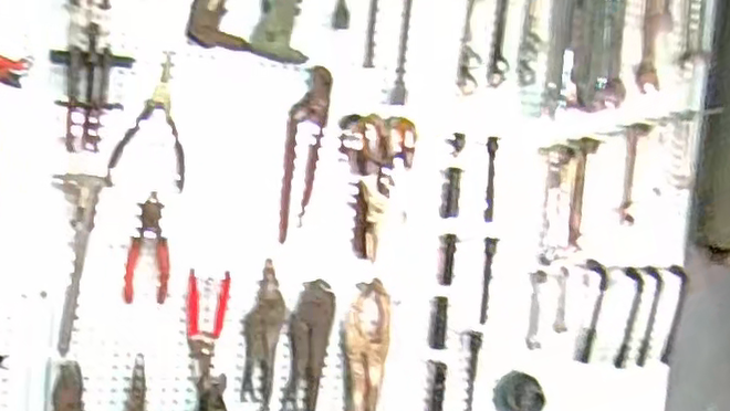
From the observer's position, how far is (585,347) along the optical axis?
3.625 feet

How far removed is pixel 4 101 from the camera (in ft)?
2.748

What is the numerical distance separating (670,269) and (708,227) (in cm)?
13.8

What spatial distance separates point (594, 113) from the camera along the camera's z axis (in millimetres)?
1019

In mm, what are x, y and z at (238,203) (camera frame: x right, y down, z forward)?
(-166, -2, 927)

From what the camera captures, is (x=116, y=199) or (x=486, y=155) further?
(x=486, y=155)

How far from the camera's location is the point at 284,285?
0.957m

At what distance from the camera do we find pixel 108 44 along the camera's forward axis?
2.844 ft

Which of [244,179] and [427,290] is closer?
[244,179]

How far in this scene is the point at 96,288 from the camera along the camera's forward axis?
898 mm

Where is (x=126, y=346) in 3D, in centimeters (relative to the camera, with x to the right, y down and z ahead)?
(-31.3, 18.5, 92.6)

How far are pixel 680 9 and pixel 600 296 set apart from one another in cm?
45.2

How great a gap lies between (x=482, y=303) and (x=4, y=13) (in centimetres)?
72.4

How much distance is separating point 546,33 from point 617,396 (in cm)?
58.5

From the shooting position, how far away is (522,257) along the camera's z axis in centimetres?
105.4

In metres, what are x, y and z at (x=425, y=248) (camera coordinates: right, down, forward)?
(0.087, 0.061, 1.013)

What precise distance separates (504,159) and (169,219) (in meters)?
0.475

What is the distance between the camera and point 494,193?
1018 millimetres

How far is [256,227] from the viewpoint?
936mm

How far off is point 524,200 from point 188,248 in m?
0.493
